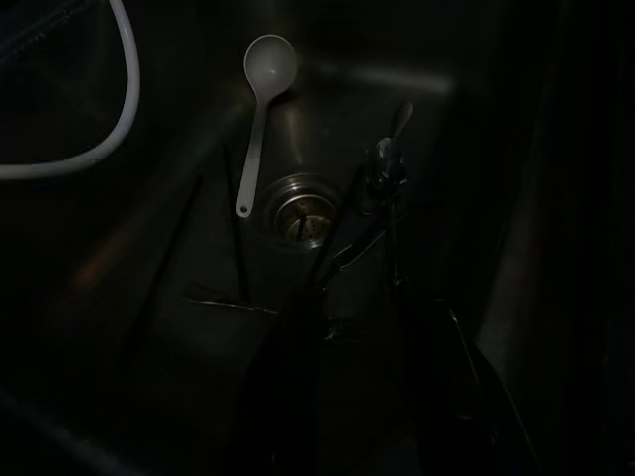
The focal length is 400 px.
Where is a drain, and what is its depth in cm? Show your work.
Position in the image: (303, 200)
Edge pixels: (265, 209), (335, 212)
Span in the image = √((335 - 265)² + (212 - 209)²) = 70 px
Real span ≈ 7.4 cm
Distance from the camera = focal length · real span / span in the image = 400 · 7.4 / 70 = 42.3 cm
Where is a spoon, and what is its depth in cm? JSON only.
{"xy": [270, 63], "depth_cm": 51.1}
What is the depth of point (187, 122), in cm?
46.2
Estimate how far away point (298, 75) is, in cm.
53.1
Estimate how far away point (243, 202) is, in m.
0.436
